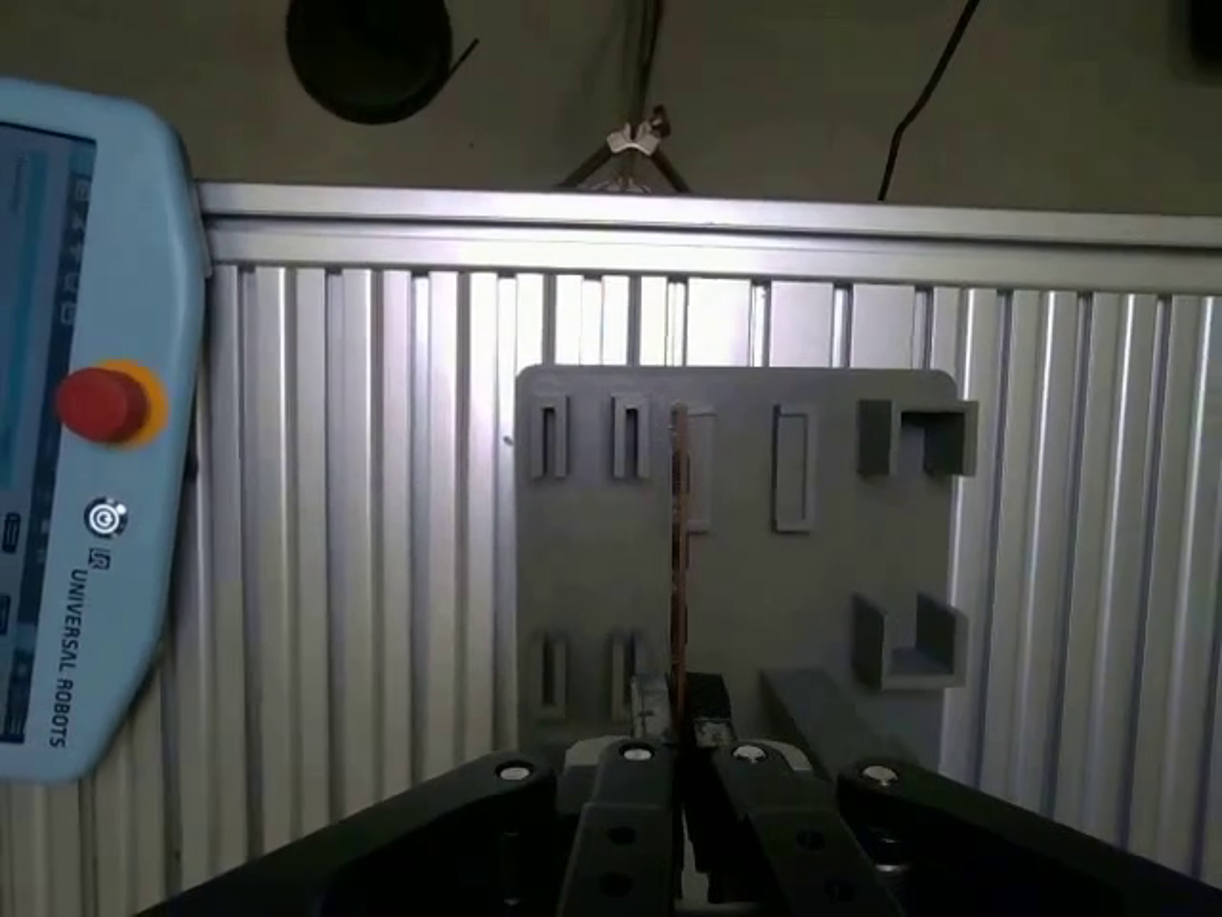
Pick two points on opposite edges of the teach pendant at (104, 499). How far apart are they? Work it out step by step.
Actual span ≈ 27.6 cm
Edge pixels: (104, 98), (104, 749)
Span in the image = 749 − 98 = 651 px
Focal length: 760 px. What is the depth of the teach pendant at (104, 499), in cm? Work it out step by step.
Depth = focal length × actual span ÷ span in the image = 760 × 27.6 ÷ 651 = 32.2 cm
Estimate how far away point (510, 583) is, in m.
0.358
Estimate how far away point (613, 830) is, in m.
0.093
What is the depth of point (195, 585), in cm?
35.1
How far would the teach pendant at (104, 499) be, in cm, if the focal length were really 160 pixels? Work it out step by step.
Depth = focal length × actual span ÷ span in the image = 160 × 27.6 ÷ 651 = 6.8 cm
